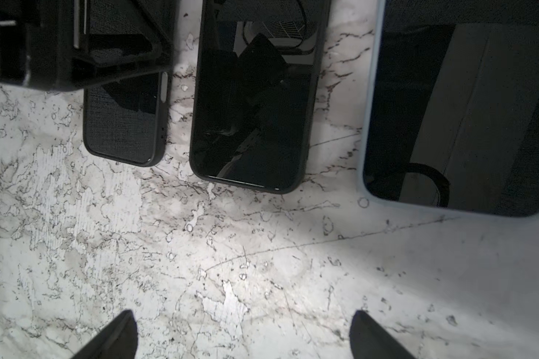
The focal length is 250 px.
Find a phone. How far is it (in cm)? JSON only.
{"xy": [265, 13], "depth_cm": 13.4}
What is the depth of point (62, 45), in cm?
9.3
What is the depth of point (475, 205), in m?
0.105
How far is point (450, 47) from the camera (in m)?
0.104
